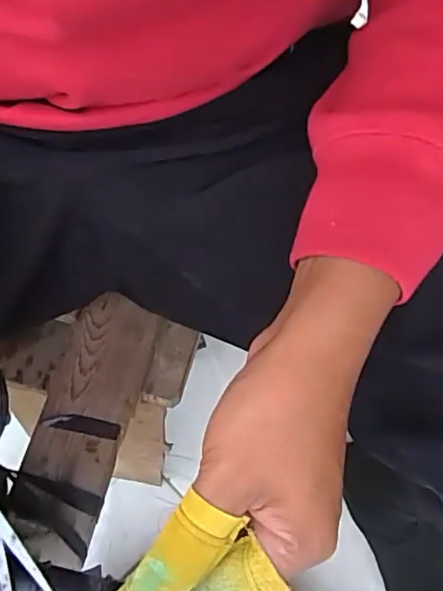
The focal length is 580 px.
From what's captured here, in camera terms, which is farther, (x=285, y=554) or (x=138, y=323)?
(x=138, y=323)

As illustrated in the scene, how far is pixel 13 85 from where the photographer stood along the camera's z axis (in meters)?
0.33

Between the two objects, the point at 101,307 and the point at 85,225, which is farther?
the point at 101,307

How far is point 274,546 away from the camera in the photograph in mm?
248

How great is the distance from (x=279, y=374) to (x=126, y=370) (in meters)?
0.24

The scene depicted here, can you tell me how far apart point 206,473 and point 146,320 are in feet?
0.86

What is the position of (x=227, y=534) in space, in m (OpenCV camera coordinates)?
(0.003, 0.111, 0.255)

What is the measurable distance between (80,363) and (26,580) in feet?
0.68

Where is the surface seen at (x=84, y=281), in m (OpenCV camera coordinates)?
(-0.106, -0.009, 0.447)

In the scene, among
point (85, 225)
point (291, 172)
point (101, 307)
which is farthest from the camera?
point (101, 307)

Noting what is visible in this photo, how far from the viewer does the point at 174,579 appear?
24.2cm

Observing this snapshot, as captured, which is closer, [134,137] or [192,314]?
[134,137]

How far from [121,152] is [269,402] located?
20.9cm

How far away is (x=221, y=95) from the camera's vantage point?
14.84 inches

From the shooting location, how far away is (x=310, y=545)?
0.25m

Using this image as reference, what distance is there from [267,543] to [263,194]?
21.7 cm

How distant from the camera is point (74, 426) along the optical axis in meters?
0.45

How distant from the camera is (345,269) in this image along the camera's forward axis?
26.9 centimetres

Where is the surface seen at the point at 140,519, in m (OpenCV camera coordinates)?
(-0.107, 0.295, 0.727)

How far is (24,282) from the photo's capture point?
0.44m

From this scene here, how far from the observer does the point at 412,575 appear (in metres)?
0.71

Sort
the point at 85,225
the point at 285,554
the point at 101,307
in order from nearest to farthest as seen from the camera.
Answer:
the point at 285,554 → the point at 85,225 → the point at 101,307

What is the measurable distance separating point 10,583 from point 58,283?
0.23 m
